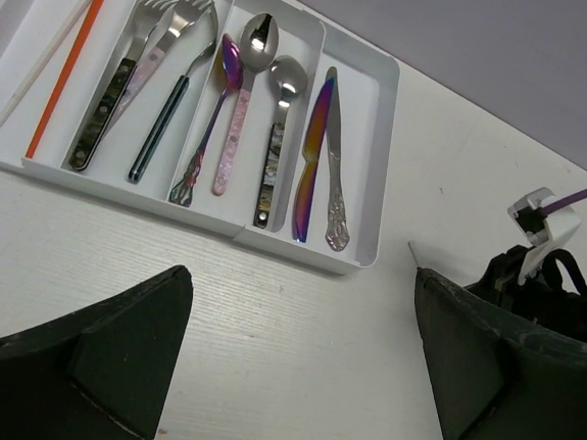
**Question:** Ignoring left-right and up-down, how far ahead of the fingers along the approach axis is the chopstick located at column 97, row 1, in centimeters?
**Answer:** Approx. 32.2 cm.

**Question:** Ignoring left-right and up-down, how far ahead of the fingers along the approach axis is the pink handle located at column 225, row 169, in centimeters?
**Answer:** Approx. 20.6 cm.

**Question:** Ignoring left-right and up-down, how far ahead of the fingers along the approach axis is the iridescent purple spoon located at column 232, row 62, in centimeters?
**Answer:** Approx. 30.6 cm.

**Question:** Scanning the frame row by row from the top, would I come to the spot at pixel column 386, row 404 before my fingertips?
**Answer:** Nope.

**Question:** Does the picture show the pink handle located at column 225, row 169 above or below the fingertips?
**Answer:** The pink handle located at column 225, row 169 appears above the fingertips in the picture.

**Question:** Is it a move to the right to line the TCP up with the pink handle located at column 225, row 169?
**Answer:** Nope.

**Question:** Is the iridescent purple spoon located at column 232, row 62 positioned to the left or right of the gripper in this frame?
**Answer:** Going by the photo, left.

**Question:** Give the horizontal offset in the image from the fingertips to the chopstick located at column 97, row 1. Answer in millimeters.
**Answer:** Maybe 204 mm to the left.

